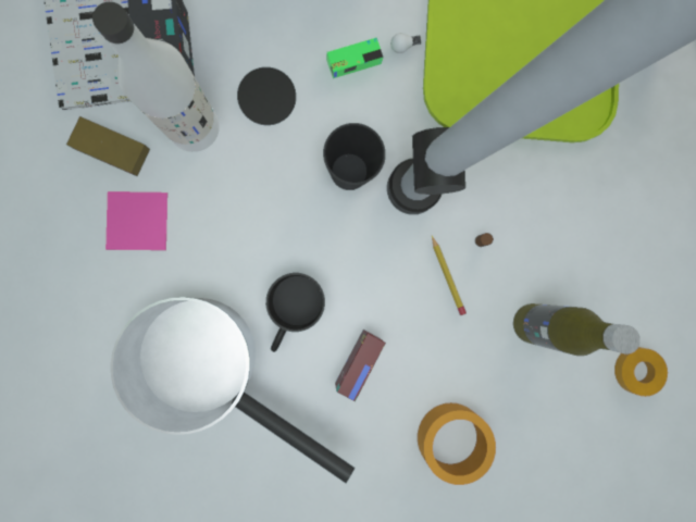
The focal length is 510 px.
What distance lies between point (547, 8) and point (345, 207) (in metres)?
0.442

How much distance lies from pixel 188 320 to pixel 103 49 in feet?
1.344

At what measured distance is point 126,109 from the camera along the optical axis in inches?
29.10

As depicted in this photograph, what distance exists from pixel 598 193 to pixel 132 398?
0.730 meters

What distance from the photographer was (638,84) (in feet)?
2.590

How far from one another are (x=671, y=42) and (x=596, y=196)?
559mm

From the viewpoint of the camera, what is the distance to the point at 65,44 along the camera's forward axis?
728mm

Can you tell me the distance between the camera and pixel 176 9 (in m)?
0.677

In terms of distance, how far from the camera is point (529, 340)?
724 millimetres

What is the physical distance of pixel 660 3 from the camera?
0.807 ft

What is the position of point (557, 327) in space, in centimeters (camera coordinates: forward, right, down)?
(62.0, 25.6, 8.2)

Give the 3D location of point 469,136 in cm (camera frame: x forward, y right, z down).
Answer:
(46.2, 11.1, -11.4)

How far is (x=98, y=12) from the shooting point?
1.455 ft

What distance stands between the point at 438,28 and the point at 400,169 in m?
0.236

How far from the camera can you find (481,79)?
77.1cm

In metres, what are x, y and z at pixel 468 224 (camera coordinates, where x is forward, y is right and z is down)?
(0.762, 0.181, -0.055)

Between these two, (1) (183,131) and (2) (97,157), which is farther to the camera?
(2) (97,157)

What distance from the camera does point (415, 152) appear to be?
58.6 cm

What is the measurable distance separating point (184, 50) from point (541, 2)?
54.2 cm
